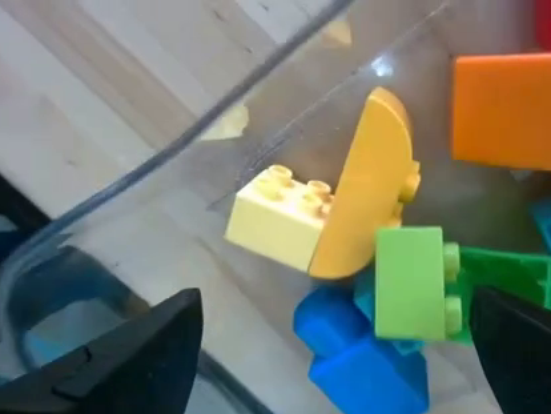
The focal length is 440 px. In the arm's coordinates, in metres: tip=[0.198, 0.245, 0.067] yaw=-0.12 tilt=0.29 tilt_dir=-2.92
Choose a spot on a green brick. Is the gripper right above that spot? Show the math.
Green brick: pixel (411, 282)
Where the gripper would land: (371, 243)
Gap right in the image ≈ 0.015 m
Gap up in the image ≈ -0.001 m
Image right, in the arm's axes = (cos(yaw), sin(yaw)) = (cos(-0.12), sin(-0.12)) = (0.993, -0.120)
Image up, in the arm's axes = (-sin(yaw), cos(yaw)) = (0.120, 0.993)
Move = gap right · image right + gap up · image up = 0.015 · (0.993, -0.120) + (-0.001) · (0.120, 0.993) = (0.015, -0.003) m
Goal = tip + move = (0.198, 0.245) + (0.015, -0.003) = (0.213, 0.242) m
Length of the move = √(0.015² + (-0.003)²) = 0.015 m
Lined up (within 0.02 m)? 0.015 < 0.02, so yes
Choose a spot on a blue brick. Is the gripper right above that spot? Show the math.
Blue brick: pixel (362, 358)
Where the gripper would land: (371, 243)
Gap right in the image ≈ 0.001 m
Gap up in the image ≈ -0.049 m
Image right, in the arm's axes = (cos(yaw), sin(yaw)) = (cos(-0.12), sin(-0.12)) = (0.993, -0.120)
Image up, in the arm's axes = (-sin(yaw), cos(yaw)) = (0.120, 0.993)
Move = gap right · image right + gap up · image up = 0.001 · (0.993, -0.120) + (-0.049) · (0.120, 0.993) = (-0.005, -0.049) m
Goal = tip + move = (0.198, 0.245) + (-0.005, -0.049) = (0.193, 0.196) m
Length of the move = √((-0.005)² + (-0.049)²) = 0.049 m
Lined up (within 0.02 m)? 0.049 ≥ 0.02, so no
